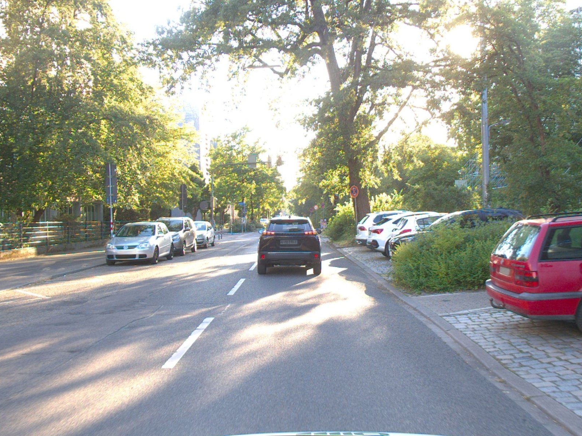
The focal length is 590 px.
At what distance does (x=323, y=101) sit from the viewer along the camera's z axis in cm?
2507

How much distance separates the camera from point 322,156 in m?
31.0

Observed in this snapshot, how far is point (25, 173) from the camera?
24833 millimetres

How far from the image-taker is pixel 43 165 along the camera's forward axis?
24608 millimetres

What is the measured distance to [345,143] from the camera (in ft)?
88.1

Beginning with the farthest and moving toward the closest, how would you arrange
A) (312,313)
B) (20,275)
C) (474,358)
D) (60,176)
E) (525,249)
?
(60,176) > (20,275) > (312,313) > (525,249) > (474,358)

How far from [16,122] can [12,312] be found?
15.2m

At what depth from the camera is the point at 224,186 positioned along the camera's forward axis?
7066cm

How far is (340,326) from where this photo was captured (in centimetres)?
832

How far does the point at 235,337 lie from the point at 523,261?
3.79m

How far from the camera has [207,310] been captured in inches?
394

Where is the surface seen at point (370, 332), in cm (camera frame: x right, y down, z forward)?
(107, 146, 786)

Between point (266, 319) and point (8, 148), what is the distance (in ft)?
68.5

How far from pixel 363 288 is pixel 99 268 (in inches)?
421

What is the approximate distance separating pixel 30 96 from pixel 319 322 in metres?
19.1

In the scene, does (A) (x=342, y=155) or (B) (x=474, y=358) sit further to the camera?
(A) (x=342, y=155)

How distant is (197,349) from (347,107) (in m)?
19.7

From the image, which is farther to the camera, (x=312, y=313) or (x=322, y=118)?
(x=322, y=118)

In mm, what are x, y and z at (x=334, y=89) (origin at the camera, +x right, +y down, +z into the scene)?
(2214, -6249, 29740)

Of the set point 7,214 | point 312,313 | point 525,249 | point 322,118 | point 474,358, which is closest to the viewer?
point 474,358

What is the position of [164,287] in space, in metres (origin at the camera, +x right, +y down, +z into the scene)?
(-2.89, 1.52, 13.55)

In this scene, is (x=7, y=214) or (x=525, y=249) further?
(x=7, y=214)

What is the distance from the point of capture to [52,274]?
17.3 m
